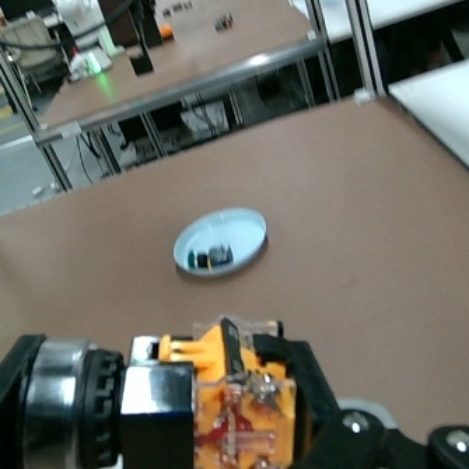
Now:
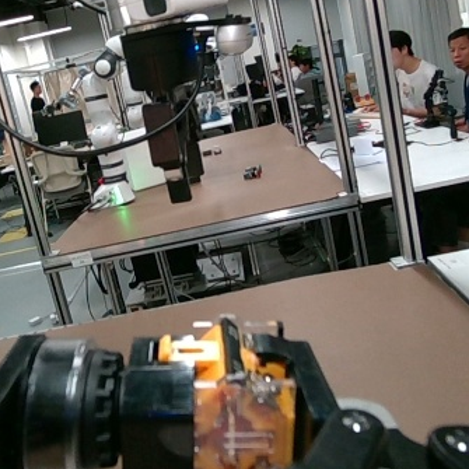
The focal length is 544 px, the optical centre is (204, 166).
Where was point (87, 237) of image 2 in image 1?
[72, 107]
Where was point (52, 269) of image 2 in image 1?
[44, 142]
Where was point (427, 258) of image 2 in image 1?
[389, 90]
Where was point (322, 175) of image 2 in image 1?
[292, 18]
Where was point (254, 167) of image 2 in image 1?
[224, 17]
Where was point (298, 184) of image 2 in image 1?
[269, 29]
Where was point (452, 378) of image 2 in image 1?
[403, 191]
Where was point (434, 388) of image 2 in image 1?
[387, 201]
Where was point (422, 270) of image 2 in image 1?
[383, 103]
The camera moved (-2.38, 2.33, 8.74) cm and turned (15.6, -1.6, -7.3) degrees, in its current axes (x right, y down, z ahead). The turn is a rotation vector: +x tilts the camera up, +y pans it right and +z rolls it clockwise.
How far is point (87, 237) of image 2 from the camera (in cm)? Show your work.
In image 1: (72, 107)
Lens distortion: small
Corrected for the turn = (72, 107) rotated by (-15.6, 1.6, 7.3) degrees = (87, 240)
Shift in y = 240 - 237 = 3 px, too small to triangulate
Depth by eye ≈ 213.4 cm
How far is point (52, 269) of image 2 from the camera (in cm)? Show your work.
In image 1: (44, 142)
Lens distortion: small
Corrected for the turn = (44, 142) rotated by (-15.6, 1.6, 7.3) degrees = (52, 272)
Shift in y = 272 - 269 = 3 px, too small to triangulate
Depth by eye ≈ 196.3 cm
